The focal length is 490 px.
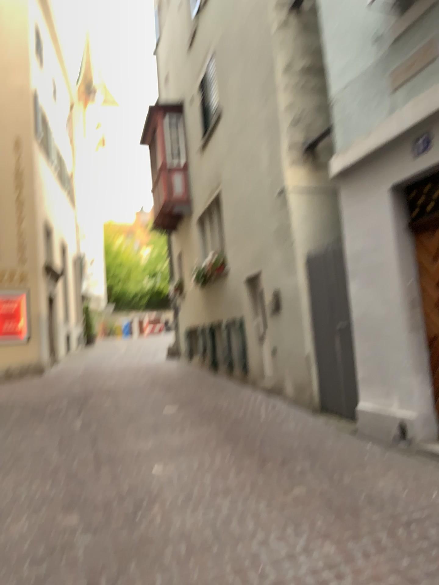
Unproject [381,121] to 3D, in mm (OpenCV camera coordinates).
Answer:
(1489, -1565, 4551)

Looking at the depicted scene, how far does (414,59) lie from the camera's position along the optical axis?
13.8ft

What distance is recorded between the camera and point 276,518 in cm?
325

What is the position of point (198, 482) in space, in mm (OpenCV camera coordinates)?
(-176, 1573, 4055)

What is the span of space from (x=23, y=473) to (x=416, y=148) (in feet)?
14.9

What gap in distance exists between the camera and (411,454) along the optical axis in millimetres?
4289

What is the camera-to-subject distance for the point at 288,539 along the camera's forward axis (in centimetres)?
296

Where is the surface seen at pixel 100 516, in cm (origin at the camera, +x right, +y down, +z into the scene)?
(-86, 162, 354)

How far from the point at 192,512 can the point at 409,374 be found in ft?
7.47

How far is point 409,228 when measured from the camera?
4555mm

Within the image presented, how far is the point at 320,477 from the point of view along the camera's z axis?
3910mm

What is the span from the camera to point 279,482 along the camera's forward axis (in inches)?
153

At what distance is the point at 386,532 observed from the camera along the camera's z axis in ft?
9.64

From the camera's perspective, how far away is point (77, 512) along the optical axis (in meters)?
3.63
